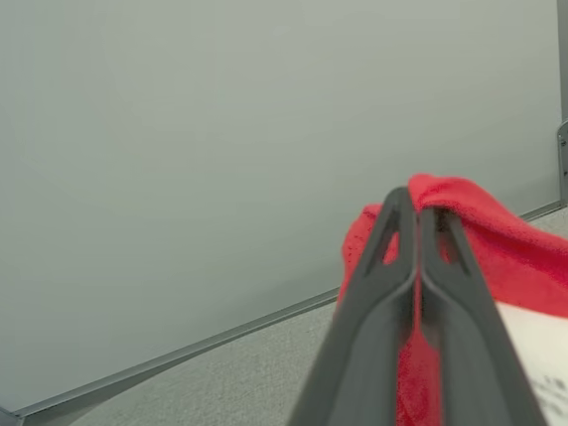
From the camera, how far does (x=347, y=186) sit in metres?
0.641

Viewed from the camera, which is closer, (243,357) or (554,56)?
(243,357)

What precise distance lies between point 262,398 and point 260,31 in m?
0.346

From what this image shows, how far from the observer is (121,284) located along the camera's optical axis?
2.377ft

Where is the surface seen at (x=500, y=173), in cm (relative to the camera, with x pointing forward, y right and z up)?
(64.7, 30.7, 5.5)

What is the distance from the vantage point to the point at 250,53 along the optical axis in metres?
0.517

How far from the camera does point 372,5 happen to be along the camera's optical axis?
0.486m

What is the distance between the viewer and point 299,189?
63.9 centimetres

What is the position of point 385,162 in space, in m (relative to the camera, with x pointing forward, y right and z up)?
(0.619, 0.131, 0.066)

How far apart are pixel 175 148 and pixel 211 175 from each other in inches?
2.10

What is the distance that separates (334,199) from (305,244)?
8.8cm

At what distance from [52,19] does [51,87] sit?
7.2 centimetres

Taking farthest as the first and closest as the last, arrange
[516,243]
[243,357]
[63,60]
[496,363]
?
[63,60], [243,357], [516,243], [496,363]

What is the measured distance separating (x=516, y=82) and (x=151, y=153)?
0.445 m

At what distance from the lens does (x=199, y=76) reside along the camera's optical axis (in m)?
0.533

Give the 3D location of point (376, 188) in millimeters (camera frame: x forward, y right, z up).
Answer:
(644, 124, 33)

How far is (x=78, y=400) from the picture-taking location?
0.899 meters

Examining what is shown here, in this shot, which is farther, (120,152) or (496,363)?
(120,152)

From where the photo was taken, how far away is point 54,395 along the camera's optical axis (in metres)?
0.887

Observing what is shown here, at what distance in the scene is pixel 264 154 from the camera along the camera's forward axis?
602 mm

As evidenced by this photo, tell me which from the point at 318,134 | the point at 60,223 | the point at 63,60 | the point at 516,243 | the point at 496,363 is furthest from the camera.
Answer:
the point at 60,223

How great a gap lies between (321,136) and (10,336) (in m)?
0.527
